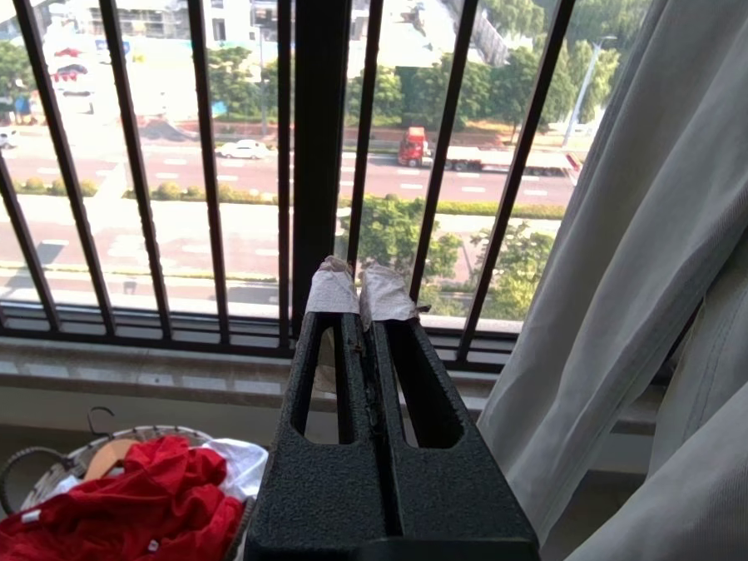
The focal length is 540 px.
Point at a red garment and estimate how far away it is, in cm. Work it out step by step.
Location: (162, 503)
Endpoints: (34, 509), (241, 511)
Apparent size = √((241 − 34)² + (511 − 509)²) = 207 px
Real size ≈ 27.0 cm
Depth = focal length × real size / apparent size = 540 × 27.0 / 207 = 70.4 cm
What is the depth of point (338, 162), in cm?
71.4
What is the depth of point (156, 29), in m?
0.833
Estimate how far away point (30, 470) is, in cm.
133.6
